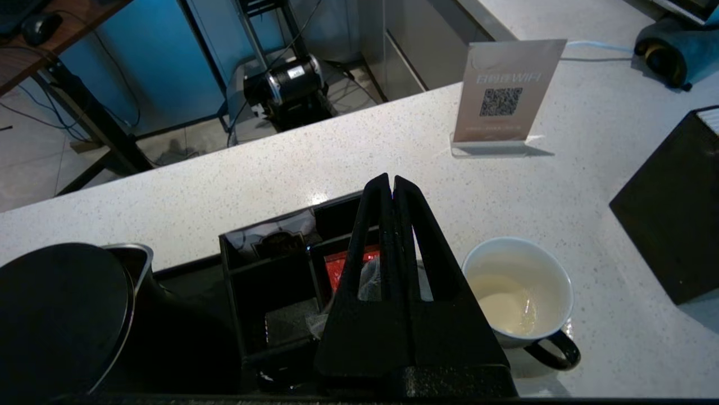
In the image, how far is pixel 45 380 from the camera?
0.210 metres

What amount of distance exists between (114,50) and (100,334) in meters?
1.503

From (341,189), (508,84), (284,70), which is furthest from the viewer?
(284,70)

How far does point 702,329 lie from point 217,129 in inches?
71.99

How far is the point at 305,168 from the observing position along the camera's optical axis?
0.520 meters

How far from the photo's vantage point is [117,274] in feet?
0.787

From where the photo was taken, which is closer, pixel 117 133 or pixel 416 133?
pixel 416 133

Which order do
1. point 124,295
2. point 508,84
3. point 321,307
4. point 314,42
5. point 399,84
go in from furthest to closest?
point 314,42 → point 399,84 → point 508,84 → point 321,307 → point 124,295

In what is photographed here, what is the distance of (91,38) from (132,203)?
3.822ft

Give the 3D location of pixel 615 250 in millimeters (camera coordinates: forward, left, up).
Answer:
(416, -291, -49)

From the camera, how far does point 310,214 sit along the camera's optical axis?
14.24 inches

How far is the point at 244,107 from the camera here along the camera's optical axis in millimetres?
1495

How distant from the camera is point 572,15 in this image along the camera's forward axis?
0.653 metres

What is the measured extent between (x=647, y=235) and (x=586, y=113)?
0.214 m

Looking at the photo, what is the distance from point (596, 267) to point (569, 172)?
13.3 centimetres

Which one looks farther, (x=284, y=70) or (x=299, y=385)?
(x=284, y=70)

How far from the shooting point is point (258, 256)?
0.377m

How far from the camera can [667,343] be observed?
0.360 m

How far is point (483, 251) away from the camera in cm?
33.1

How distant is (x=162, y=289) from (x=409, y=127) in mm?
389

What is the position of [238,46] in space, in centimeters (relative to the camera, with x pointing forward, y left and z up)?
(155.7, 52.7, 68.9)

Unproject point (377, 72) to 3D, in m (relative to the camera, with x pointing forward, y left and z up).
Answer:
(1.682, -0.075, 0.622)

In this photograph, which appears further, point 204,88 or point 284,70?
point 204,88
